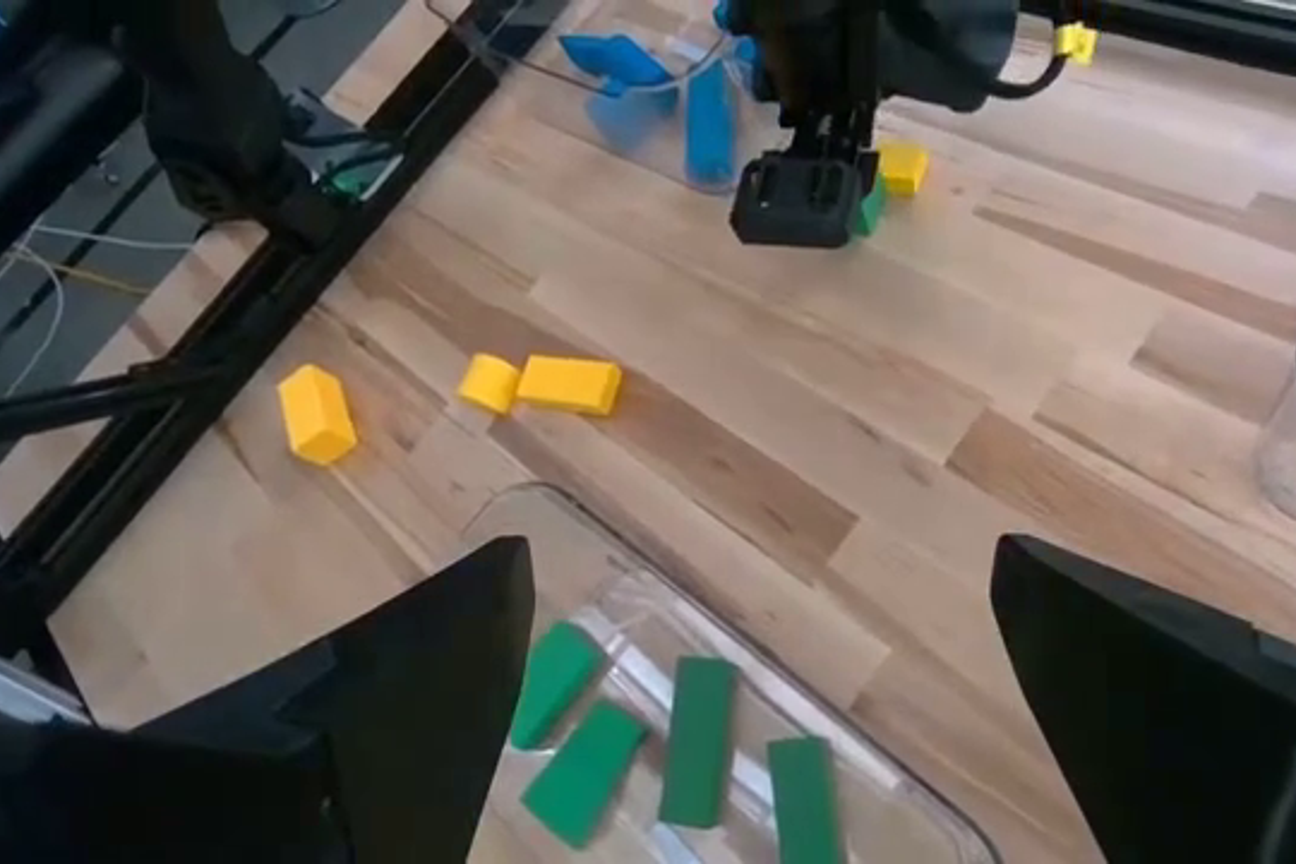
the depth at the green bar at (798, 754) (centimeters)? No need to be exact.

35 cm from the camera.

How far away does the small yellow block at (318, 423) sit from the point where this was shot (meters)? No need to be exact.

It's 0.52 m away.

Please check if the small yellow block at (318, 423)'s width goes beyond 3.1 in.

no

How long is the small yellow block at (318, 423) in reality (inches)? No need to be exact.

It comes to about 3 in.

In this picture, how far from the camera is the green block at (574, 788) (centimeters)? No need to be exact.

Around 38 cm.

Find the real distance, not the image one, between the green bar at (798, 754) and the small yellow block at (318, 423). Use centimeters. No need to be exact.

The distance is about 37 cm.

